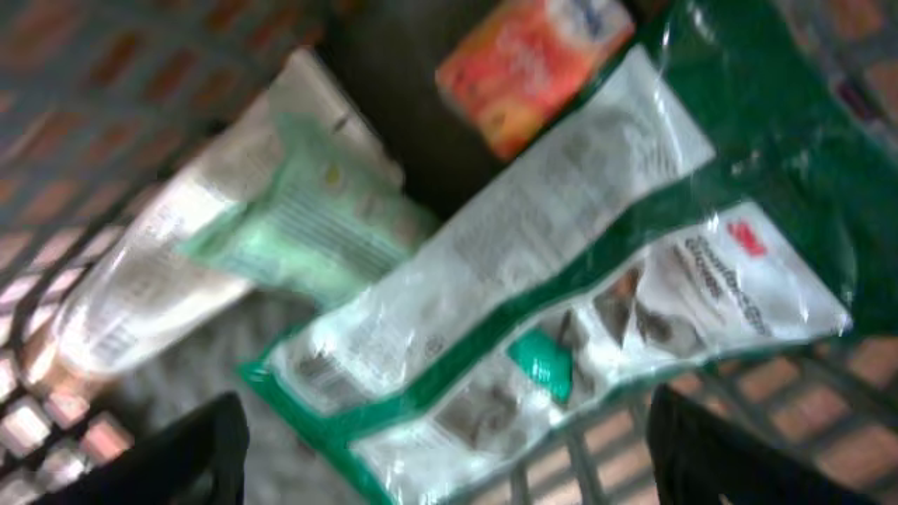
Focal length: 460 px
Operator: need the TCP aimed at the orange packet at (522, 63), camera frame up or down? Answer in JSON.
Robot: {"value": "up"}
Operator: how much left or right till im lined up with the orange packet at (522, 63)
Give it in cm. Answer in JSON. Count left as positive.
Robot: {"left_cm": -3.0}
